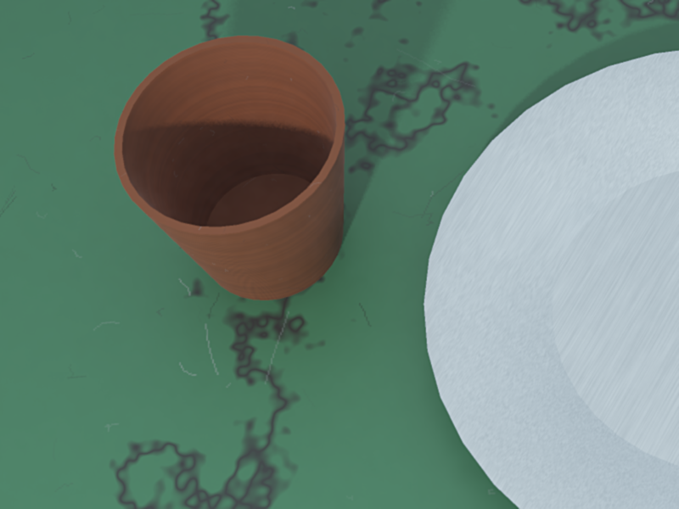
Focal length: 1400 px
Calculate the distance from the cup seen at (240,162) to the spot at pixel (583,315).
Answer: 151 millimeters
Where along the depth axis is the cup seen at (240,162), counting from the camera?
Answer: 568 millimeters
Is the spot at pixel (474,235) in excess of 1000 millimeters from the lens? Write 1 for yes and 0 for no.
Answer: 0
Work out how far the spot at pixel (583,315) is from the camera's viewpoint.
Answer: 524 millimeters
Work out how far the spot at pixel (255,483) is from the spot at pixel (34,416).
Answer: 94 millimeters
camera to the spot at pixel (551,173) distance pls
Answer: 546 millimeters
